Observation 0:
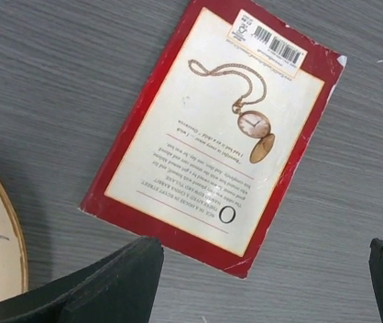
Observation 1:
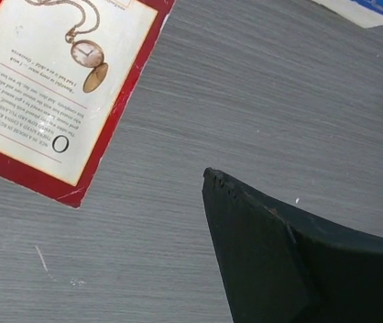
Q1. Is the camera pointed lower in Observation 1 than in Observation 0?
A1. yes

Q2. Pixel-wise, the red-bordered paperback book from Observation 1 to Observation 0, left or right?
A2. right

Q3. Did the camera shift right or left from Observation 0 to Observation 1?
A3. right

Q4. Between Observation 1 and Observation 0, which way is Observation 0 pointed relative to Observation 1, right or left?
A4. left

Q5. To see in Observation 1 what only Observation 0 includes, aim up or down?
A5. up

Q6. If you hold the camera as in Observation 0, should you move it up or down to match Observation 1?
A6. down

